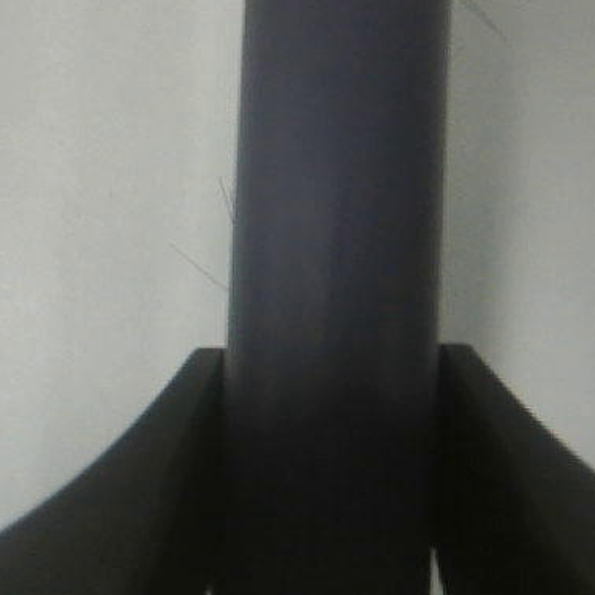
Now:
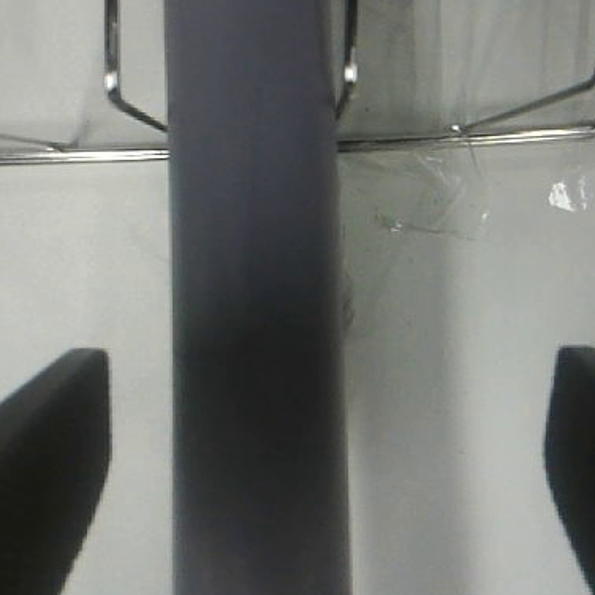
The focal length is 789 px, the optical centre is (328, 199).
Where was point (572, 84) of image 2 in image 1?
out of view
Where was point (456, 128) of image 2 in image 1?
out of view
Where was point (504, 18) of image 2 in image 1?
out of view
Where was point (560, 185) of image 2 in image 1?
out of view
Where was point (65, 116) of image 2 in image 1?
out of view
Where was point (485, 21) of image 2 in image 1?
out of view
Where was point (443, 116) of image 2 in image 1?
out of view
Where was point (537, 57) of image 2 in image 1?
out of view
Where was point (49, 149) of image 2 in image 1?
out of view
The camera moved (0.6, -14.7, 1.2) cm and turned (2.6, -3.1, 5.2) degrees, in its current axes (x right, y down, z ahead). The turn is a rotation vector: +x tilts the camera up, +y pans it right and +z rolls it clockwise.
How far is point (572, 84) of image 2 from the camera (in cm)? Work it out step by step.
Match in image 1: out of view, so can't triangulate
Depth by eye ≈ 22.9 cm
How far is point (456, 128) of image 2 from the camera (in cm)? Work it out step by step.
Match in image 1: out of view, so can't triangulate
Depth by eye ≈ 23.0 cm
